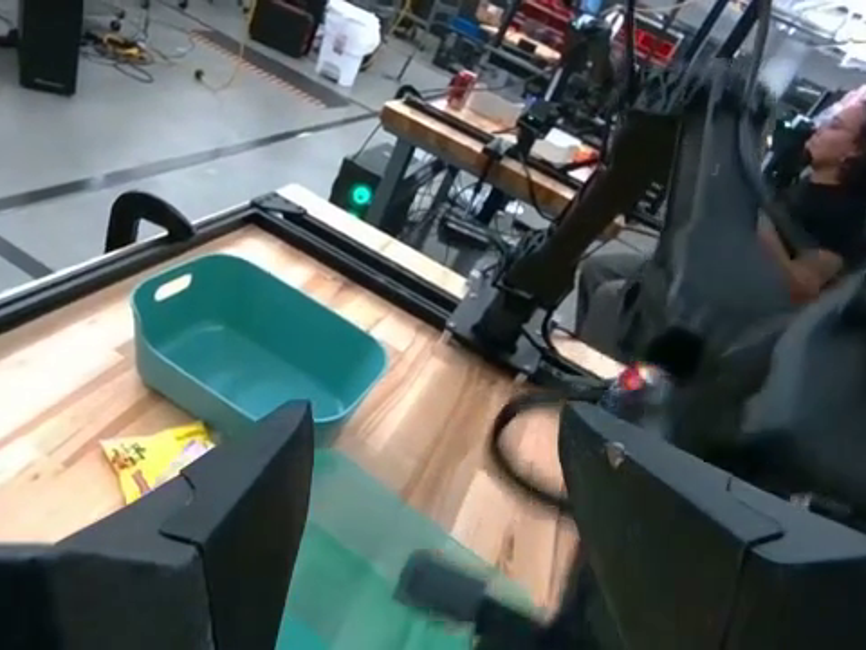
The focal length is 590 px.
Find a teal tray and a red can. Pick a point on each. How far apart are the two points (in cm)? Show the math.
Teal tray: pixel (248, 349), depth ~ 58.3 cm
Red can: pixel (464, 80), depth ~ 207.9 cm
Gap in the image plane ~ 99.6 cm
Depth gap = 207.9 - 58.3 = 149.6 cm
Straight-line distance = sqrt(gap in the image plane**2 + depth gap**2) = sqrt(99.6**2 + 149.6**2) = 179.7 cm
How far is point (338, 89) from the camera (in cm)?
522.5
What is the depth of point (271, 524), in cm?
7.9
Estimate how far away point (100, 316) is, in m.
0.547
